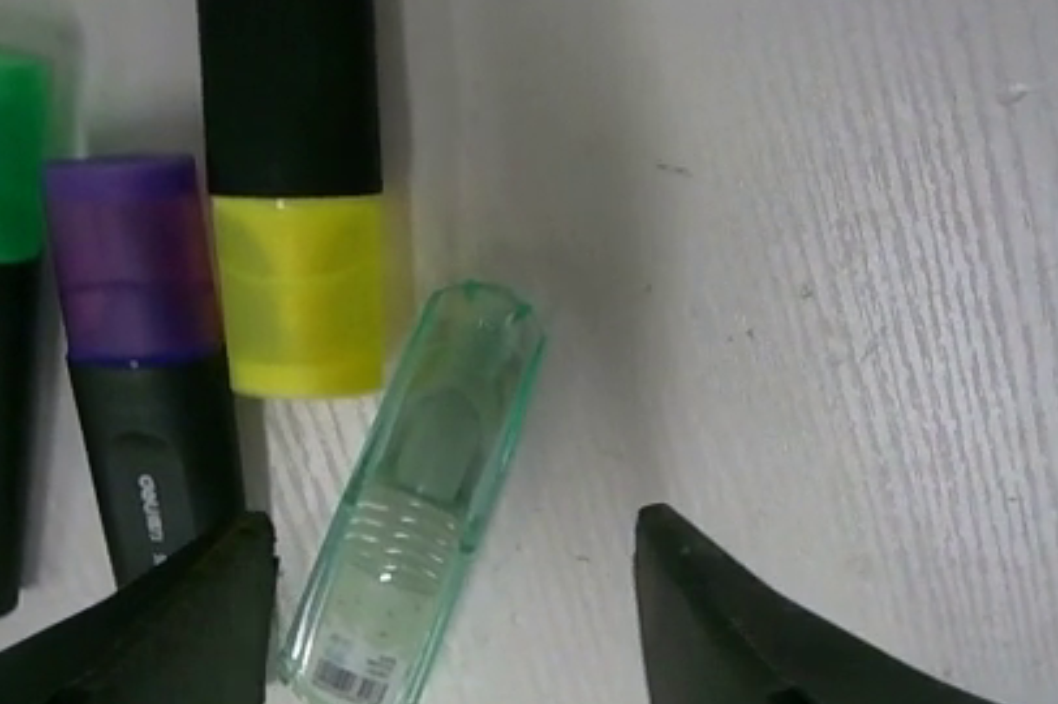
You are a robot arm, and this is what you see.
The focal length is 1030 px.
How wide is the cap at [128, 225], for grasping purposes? About 0.025 metres.
